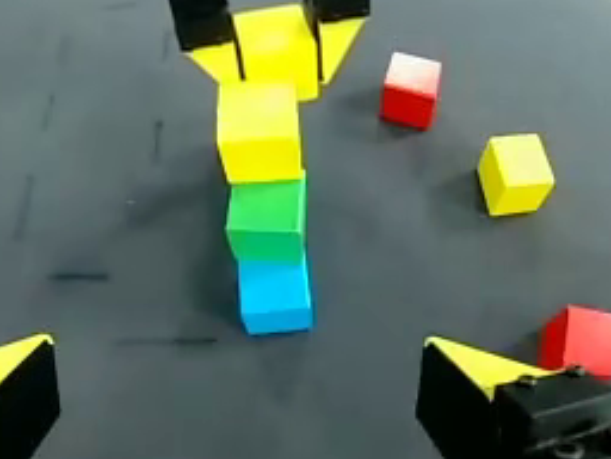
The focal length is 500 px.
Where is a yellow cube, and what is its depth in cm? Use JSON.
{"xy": [516, 180], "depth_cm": 21.8}
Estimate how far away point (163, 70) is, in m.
0.340
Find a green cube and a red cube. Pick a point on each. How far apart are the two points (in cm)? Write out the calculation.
Green cube: at (268, 211), depth ≈ 19.5 cm
Red cube: at (411, 89), depth ≈ 26.0 cm
Offset across the image ≈ 10.1 cm
Depth offset = 26.0 − 19.5 = 6.5 cm
Straight-line distance = √(offset across the image² + depth offset²) = √(10.1² + 6.5²) = 12.0 cm
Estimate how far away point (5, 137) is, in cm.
32.8
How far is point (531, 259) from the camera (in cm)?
22.4
